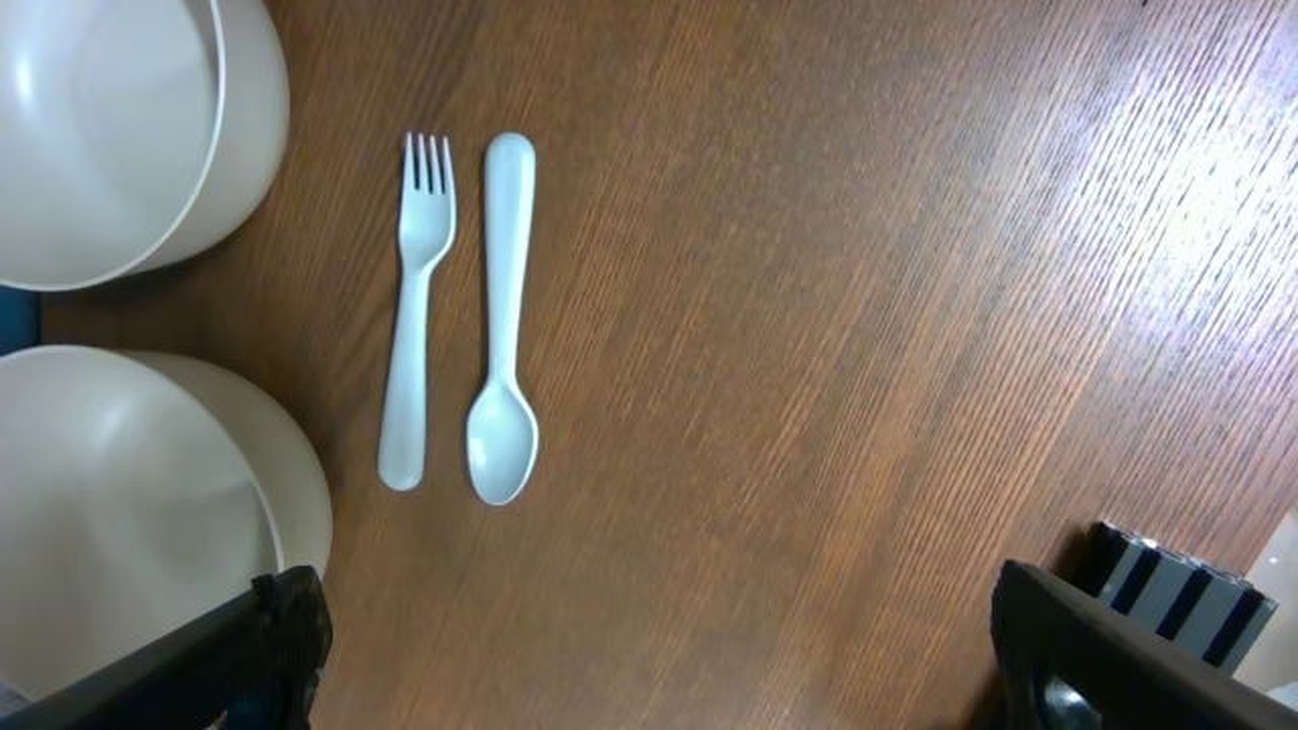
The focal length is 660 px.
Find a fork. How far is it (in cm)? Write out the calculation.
Position in the image: (426, 230)
Edges: (404, 490), (434, 136)
Size in pixels = √((434 − 404)² + (490 − 136)²) = 355 px
Actual size ≈ 16.2 cm
Distance = focal length × actual size ÷ size in pixels = 660 × 16.2 ÷ 355 = 30.1 cm
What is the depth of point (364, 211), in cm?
29.7
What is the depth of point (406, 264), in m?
0.291
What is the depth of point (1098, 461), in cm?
27.2
